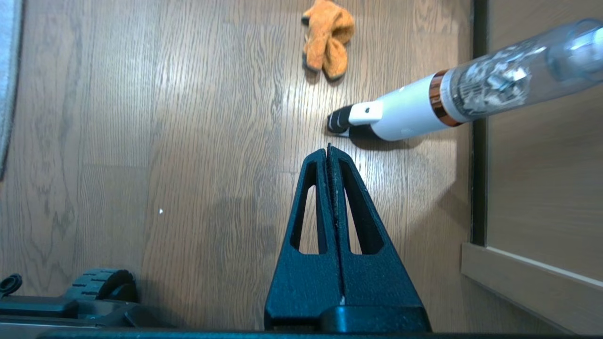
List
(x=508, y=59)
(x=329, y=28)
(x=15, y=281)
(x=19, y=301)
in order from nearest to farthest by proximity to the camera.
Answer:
(x=508, y=59) < (x=19, y=301) < (x=15, y=281) < (x=329, y=28)

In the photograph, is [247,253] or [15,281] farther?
[247,253]

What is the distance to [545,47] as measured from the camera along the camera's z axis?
0.273m

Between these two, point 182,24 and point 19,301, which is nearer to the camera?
point 19,301

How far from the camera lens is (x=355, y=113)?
480 millimetres

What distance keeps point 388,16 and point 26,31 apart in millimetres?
730

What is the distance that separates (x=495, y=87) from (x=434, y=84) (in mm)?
79

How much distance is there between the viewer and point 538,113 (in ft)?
1.409

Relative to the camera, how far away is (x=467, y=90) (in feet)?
1.111

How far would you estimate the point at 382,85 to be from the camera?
1.985ft

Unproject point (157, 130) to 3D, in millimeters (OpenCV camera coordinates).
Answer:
(-284, -71, 590)

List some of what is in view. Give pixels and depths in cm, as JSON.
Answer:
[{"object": "cloth", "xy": [328, 37], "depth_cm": 54.5}]

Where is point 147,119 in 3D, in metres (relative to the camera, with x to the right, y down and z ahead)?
(-0.304, -0.093, 0.591)

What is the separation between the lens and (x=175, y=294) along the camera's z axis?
0.566 meters

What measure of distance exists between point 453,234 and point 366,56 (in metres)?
0.391

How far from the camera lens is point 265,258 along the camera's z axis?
0.573m

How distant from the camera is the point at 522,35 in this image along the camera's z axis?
0.453 meters

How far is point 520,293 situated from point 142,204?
2.114ft
